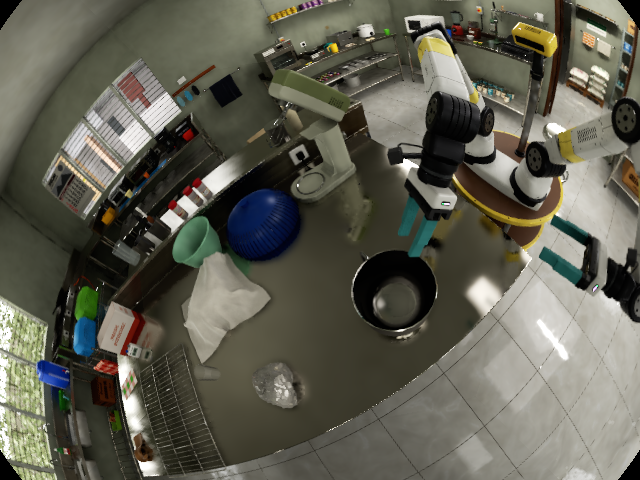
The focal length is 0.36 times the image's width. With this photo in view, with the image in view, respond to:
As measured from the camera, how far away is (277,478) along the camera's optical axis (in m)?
1.013

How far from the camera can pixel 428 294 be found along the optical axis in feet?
1.870

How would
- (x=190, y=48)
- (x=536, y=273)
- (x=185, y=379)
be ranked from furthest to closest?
(x=190, y=48)
(x=536, y=273)
(x=185, y=379)

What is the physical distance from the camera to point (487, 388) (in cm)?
95.7

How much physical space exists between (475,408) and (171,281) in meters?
1.940

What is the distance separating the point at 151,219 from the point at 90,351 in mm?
1519

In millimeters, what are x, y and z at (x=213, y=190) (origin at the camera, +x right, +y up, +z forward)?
(-694, 322, 1370)

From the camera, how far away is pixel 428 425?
3.221ft

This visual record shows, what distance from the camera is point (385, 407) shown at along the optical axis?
1.143 metres

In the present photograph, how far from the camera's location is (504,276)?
544mm

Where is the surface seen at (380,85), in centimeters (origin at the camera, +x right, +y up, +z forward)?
(102.0, 260.6, 319.5)

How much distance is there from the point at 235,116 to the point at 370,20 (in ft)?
9.473

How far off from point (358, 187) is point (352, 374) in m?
0.694

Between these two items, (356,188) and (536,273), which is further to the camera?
(536,273)

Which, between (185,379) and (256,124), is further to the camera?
(256,124)

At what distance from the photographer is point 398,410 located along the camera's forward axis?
1105 millimetres

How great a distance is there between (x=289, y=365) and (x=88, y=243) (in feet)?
13.902

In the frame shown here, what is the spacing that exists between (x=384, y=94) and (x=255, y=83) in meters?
1.951

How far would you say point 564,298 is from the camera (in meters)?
0.960

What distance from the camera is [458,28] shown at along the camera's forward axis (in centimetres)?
176.0

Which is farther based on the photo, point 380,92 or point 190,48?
point 380,92

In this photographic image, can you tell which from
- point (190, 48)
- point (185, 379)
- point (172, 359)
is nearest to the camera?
point (185, 379)

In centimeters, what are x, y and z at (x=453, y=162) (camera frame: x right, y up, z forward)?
(21.6, 12.5, 31.6)
